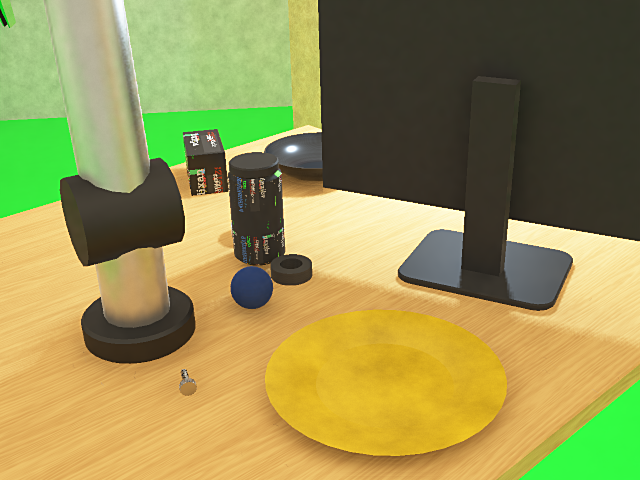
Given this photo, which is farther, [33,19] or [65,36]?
[33,19]

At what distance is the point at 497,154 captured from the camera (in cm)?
101.2

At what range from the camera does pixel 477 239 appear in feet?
3.532

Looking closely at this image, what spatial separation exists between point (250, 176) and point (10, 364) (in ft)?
1.287

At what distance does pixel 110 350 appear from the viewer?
36.66 inches

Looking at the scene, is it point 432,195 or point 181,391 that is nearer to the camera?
point 181,391

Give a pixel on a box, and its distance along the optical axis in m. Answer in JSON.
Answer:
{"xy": [205, 162], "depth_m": 1.371}

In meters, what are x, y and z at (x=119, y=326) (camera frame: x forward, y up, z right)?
(0.949, -0.105, -0.243)

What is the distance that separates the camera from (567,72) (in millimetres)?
956

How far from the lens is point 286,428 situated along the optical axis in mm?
828

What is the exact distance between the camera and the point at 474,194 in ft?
3.447

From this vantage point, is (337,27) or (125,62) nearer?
(125,62)

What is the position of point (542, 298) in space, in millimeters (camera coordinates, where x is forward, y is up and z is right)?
(1030, -77, 293)

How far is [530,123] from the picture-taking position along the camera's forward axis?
100.3 cm

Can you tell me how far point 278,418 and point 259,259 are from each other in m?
0.344

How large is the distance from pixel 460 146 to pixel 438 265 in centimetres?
17.4

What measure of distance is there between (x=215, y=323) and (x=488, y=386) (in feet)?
1.181

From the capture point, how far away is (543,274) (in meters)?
1.087
